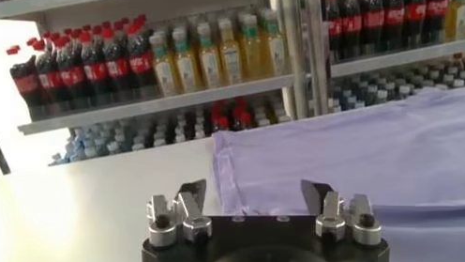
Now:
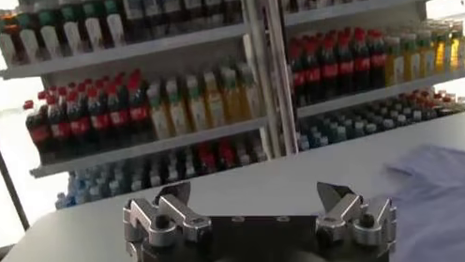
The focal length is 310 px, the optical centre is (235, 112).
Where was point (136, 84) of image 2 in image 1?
[138, 30]
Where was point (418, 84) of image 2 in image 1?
out of view
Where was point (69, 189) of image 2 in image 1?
[67, 150]
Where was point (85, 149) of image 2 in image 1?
[79, 104]
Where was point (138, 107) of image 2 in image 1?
[139, 57]
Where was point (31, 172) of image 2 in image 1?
[19, 128]
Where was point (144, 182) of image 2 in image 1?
[147, 145]
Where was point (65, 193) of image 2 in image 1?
[61, 155]
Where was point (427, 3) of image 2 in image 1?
out of view
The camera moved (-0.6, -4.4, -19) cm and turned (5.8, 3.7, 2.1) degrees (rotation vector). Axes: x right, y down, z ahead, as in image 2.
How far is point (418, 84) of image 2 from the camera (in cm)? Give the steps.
In image 1: out of view, so can't triangulate
Depth ≈ 127.1 cm
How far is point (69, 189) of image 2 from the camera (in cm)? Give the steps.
In image 1: (67, 150)
Lens distortion: small
Corrected for the turn = (67, 150) rotated by (-5.8, -3.7, -2.1) degrees = (39, 191)
Parallax in x = 39 - 69 = -30 px
Pixels from centre = 39 - 235 = -196 px
Depth = (focal length × move right - pixels from centre × move ahead) / parallax = (310 × (-0.6) - (-196) × (-19)) / (-30) = (-186 - 3724) / (-30) = -3910 / (-30) = 130.3 cm
